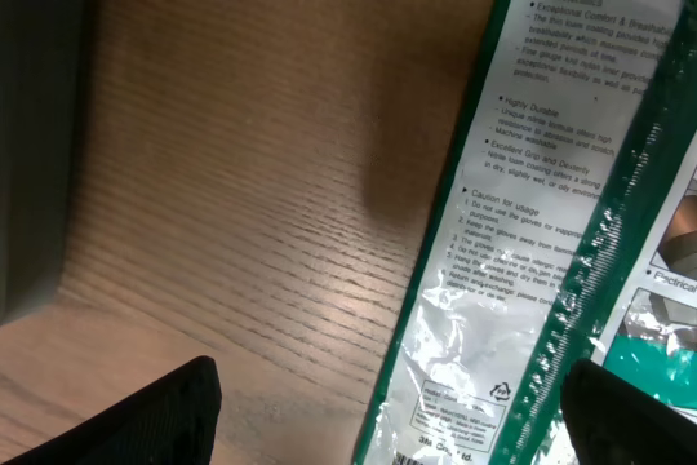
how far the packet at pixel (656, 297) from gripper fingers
About 114 mm straight-line.
